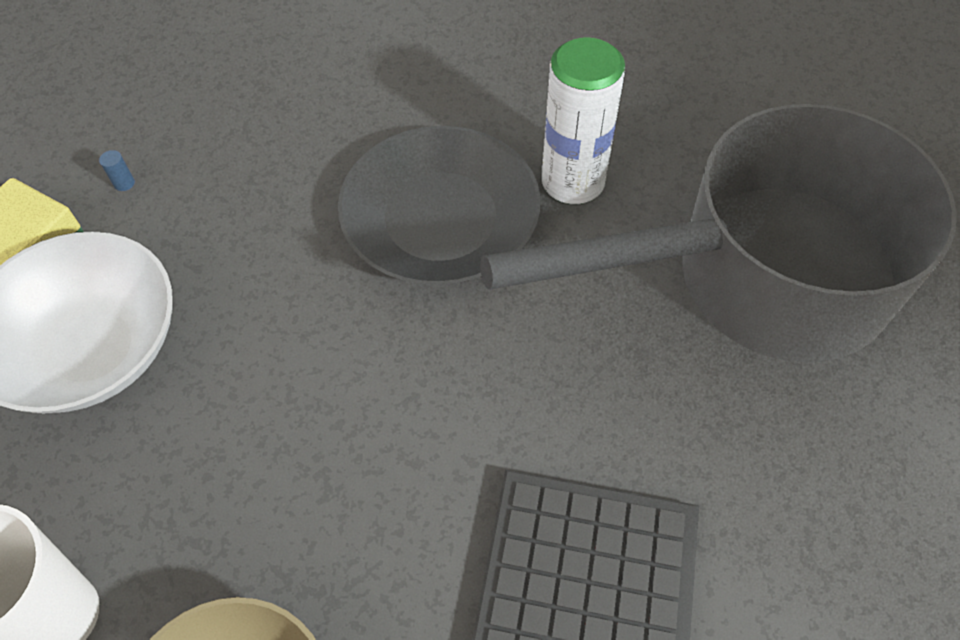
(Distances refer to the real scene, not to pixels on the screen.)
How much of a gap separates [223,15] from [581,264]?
0.506 metres

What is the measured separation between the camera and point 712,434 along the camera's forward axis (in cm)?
59.8

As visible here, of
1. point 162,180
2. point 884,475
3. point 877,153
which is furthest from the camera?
point 162,180

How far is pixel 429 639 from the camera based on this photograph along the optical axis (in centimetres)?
52.9

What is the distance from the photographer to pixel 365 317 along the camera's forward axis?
2.139ft

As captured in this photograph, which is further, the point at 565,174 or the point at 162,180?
the point at 162,180

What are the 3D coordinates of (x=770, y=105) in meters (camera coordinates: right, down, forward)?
(0.261, -0.193, 0.763)

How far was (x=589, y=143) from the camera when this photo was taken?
0.641 m

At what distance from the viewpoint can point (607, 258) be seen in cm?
54.8

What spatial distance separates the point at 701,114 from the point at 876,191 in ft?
0.558

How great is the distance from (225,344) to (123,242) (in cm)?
10.7

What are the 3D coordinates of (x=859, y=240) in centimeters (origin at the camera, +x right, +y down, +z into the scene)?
(30.3, -6.4, 67.9)

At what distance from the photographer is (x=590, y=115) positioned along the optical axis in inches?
24.23

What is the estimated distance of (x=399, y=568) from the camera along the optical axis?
1.811 ft

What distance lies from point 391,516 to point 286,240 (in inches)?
9.87

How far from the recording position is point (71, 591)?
1.619ft

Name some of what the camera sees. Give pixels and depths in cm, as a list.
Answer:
- cap (117, 170): 70.0 cm

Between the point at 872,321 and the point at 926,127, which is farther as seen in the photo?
the point at 926,127
